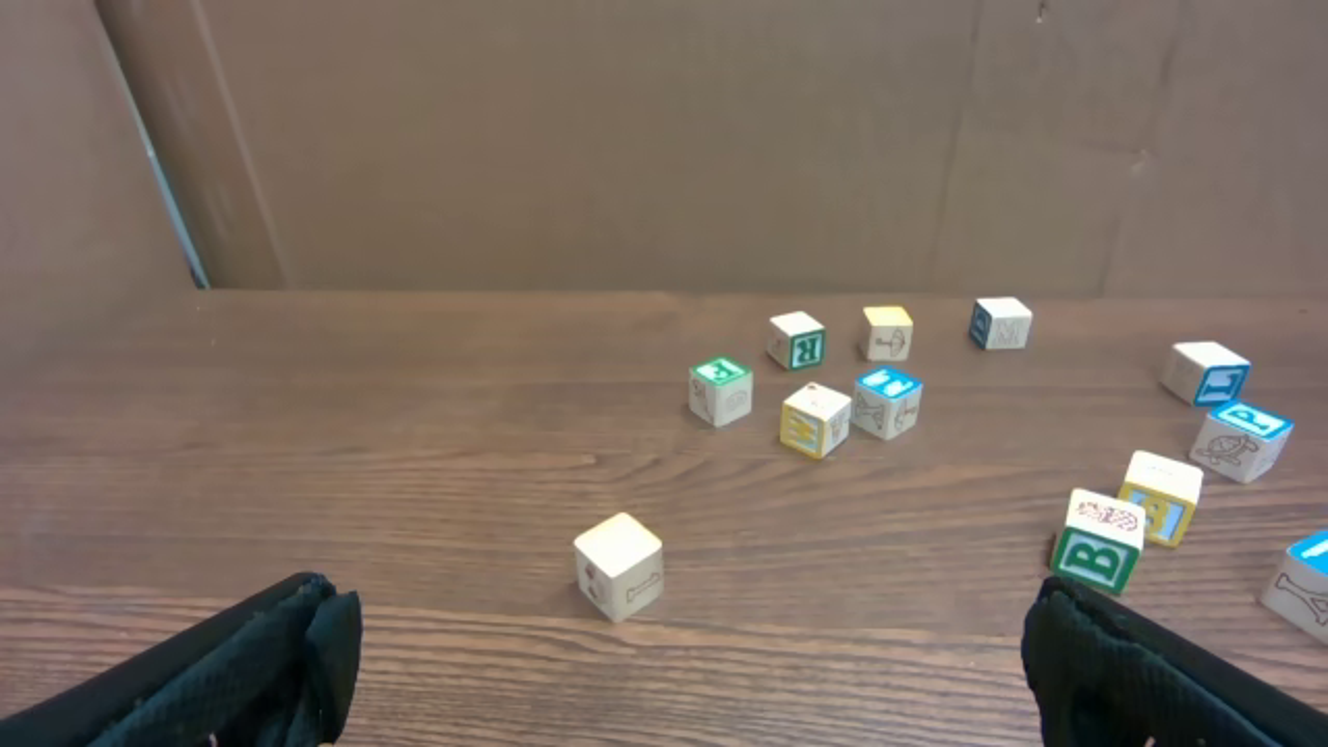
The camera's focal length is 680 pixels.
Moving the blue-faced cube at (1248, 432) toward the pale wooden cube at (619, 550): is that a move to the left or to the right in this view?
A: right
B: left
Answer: B
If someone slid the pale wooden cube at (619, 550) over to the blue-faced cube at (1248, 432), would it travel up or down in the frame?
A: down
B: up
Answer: B
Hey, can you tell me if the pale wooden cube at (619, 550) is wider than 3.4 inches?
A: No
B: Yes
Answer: A
